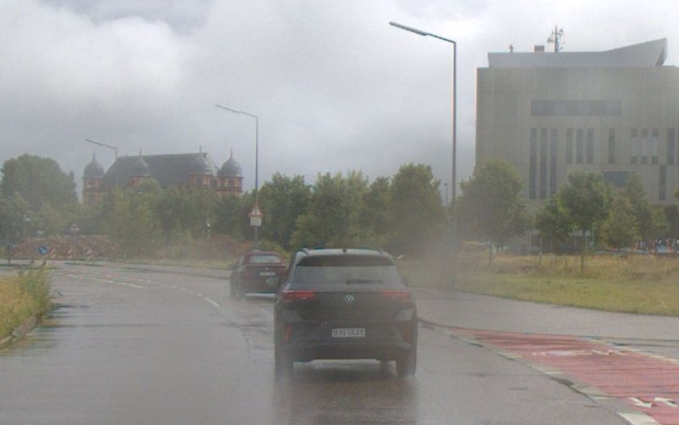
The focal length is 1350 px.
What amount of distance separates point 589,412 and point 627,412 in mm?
359

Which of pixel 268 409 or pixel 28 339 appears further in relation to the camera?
pixel 28 339

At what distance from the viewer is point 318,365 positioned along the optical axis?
16.1 m

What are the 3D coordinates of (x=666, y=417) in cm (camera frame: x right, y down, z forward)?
(301, 181, 1228)

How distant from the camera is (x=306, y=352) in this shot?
1593cm

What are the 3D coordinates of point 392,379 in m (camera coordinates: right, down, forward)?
(0.63, 1.88, 15.98)

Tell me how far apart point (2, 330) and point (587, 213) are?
49345 mm

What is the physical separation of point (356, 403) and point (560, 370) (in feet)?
10.3

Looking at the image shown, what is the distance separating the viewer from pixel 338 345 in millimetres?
15865

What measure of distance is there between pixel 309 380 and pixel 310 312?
35.5 inches

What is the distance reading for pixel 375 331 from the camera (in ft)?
52.1

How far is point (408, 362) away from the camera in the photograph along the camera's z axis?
52.6 feet

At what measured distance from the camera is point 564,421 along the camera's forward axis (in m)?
12.3

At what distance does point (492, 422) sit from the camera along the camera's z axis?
52.5ft

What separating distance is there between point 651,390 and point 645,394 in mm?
666

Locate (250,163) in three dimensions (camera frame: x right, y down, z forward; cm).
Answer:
(-493, -262, 7600)

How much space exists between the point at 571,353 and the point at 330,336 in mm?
6321

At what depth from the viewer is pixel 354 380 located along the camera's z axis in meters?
16.0

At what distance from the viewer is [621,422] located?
12044mm
